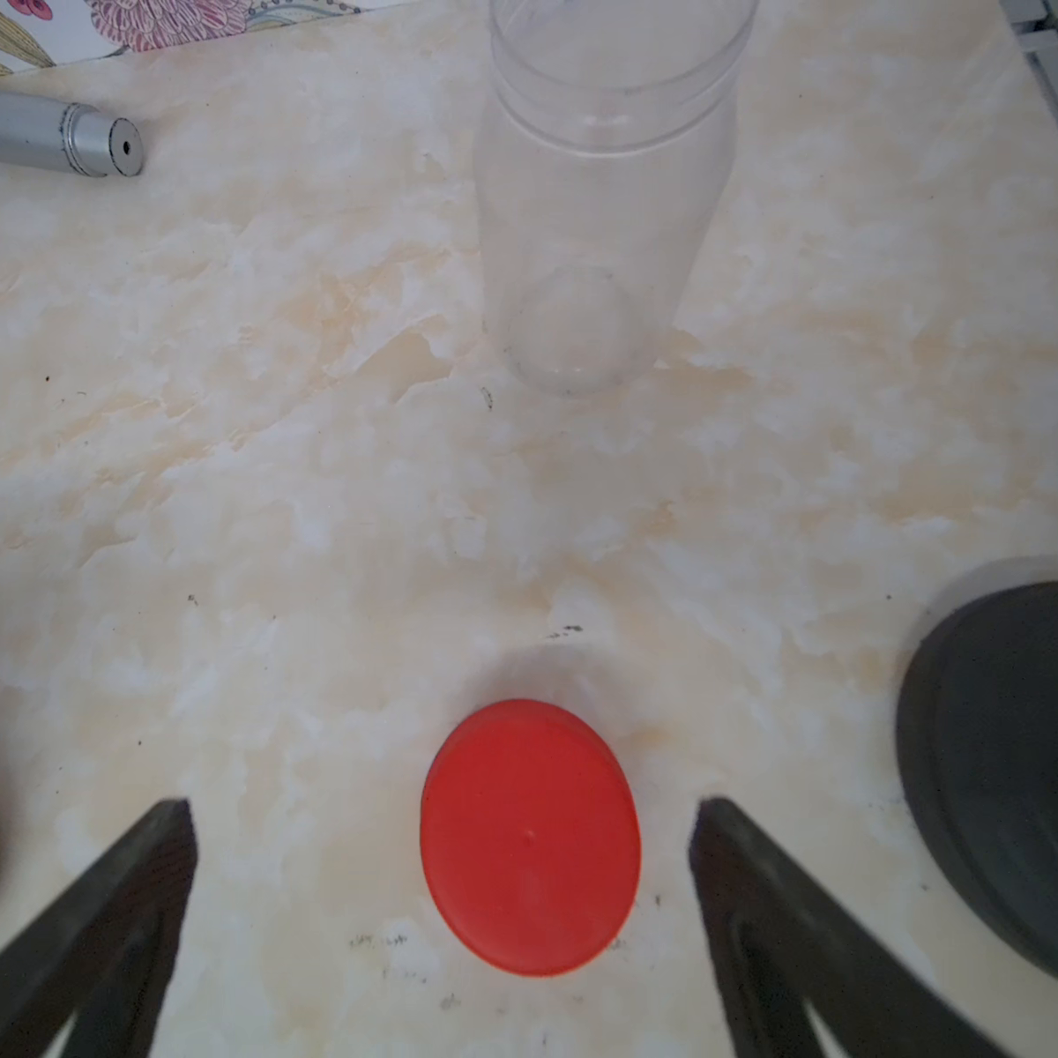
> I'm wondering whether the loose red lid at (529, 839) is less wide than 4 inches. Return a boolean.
true
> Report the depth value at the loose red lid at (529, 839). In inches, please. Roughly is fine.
around 7 inches
